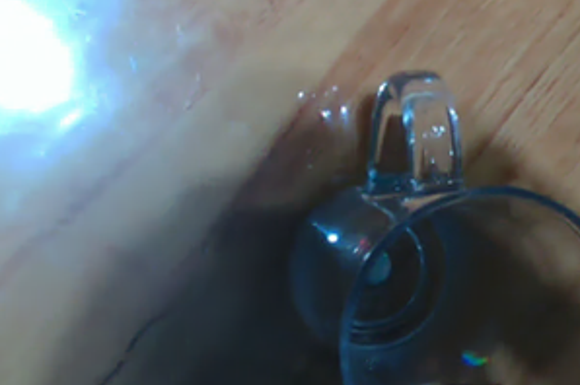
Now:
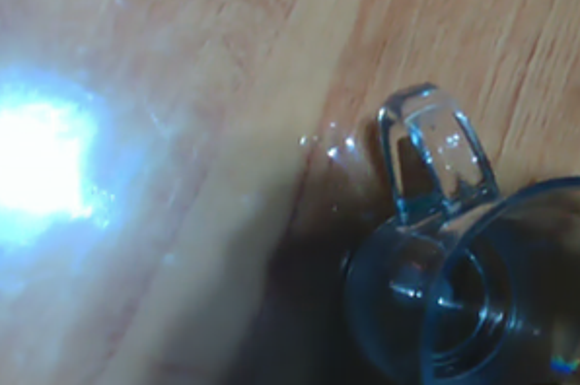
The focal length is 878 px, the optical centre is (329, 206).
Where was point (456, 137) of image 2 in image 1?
[442, 129]
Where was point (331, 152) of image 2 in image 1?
[324, 113]
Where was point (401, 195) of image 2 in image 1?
[376, 165]
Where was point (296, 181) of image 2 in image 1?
[283, 127]
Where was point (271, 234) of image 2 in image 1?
[247, 164]
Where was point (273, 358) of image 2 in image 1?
[211, 276]
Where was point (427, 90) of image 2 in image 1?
[431, 78]
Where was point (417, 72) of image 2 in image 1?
[427, 64]
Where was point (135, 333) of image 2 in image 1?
[95, 211]
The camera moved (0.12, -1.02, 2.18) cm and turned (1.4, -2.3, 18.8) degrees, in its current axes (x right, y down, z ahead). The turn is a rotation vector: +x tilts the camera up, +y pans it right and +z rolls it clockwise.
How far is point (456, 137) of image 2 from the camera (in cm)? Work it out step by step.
Match in image 1: (442, 129)
Lens distortion: small
Corrected for the turn = (442, 129) rotated by (-1.4, 2.3, -18.8) degrees = (450, 112)
Disparity in y = 112 - 137 = -25 px
Pixels from centre = 112 - 206 = -94 px
Depth = (focal length * move down - pixels from centre * move ahead) / disparity = (878 * (-1.02) - (-94) * 2.18) / (-25) = (-895.56 - (-204.92)) / (-25) = -690.64 / (-25) = 27.6 cm
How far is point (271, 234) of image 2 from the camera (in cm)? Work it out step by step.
Match in image 1: (247, 164)
Lens distortion: small
Corrected for the turn = (247, 164) rotated by (-1.4, 2.3, -18.8) degrees = (276, 208)
Disparity in y = 208 - 234 = -26 px
Pixels from centre = 208 - 206 = 2 px
Depth = (focal length * move down - pixels from centre * move ahead) / disparity = (878 * (-1.02) - 2 * 2.18) / (-26) = (-895.56 - 4.36) / (-26) = -899.92 / (-26) = 34.6 cm
